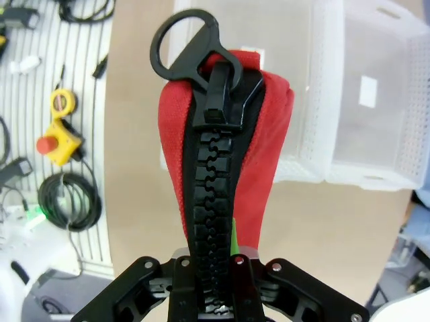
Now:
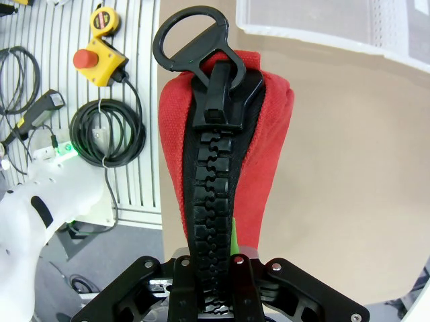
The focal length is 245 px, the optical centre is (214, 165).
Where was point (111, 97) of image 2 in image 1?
[71, 172]
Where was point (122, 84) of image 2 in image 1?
[80, 163]
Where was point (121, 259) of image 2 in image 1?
[89, 286]
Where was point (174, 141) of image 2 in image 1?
on the gripper
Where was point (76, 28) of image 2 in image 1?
[39, 100]
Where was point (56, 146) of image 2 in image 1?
[26, 210]
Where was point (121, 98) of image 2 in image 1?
[80, 174]
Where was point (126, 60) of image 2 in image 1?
[83, 141]
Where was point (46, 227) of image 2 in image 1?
[25, 284]
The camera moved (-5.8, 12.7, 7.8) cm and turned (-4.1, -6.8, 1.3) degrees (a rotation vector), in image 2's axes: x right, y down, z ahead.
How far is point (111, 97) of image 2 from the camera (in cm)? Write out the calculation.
In image 1: (71, 172)
Lens distortion: too large to triangulate
Depth by eye ≈ 47.4 cm
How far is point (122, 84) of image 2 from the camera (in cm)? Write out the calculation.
In image 1: (80, 163)
Lens distortion: too large to triangulate
Depth by eye ≈ 46.1 cm
